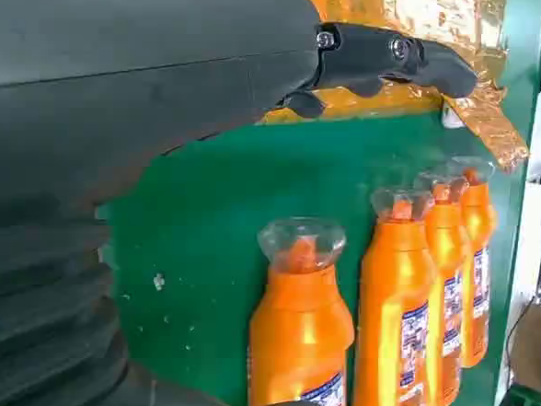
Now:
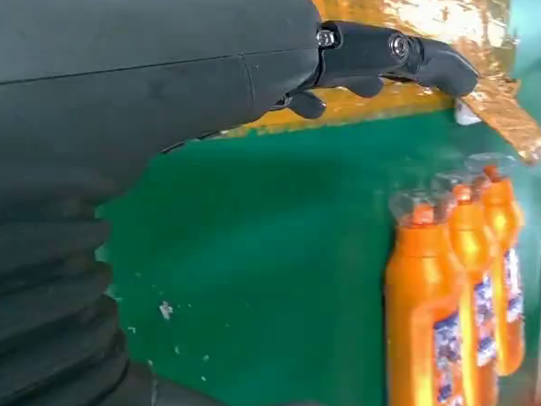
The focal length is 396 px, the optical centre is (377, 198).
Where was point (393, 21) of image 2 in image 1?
[391, 25]
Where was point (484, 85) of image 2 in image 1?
[471, 92]
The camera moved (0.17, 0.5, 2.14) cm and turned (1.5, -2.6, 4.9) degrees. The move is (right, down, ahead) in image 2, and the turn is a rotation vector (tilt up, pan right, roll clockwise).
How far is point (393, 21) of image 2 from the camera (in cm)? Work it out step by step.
In image 1: (391, 25)
Lens distortion: small
Corrected for the turn = (391, 25) rotated by (-1.5, 2.6, -4.9) degrees = (394, 36)
Disparity in y = 36 − 21 = 15 px
Pixels from centre = 36 − 198 = -162 px
Depth = (focal length × move down − pixels from centre × move ahead) / disparity = (396 × 0.5 − (-162) × 2.14) / 15 = (198 − (-346.68)) / 15 = 544.68 / 15 = 36.3 cm
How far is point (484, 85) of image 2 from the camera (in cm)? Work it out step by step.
In image 1: (471, 92)
Lens distortion: small
Corrected for the turn = (471, 92) rotated by (-1.5, 2.6, -4.9) degrees = (480, 93)
Disparity in y = 93 − 85 = 8 px, too small to triangulate
Depth by eye ≈ 48.2 cm
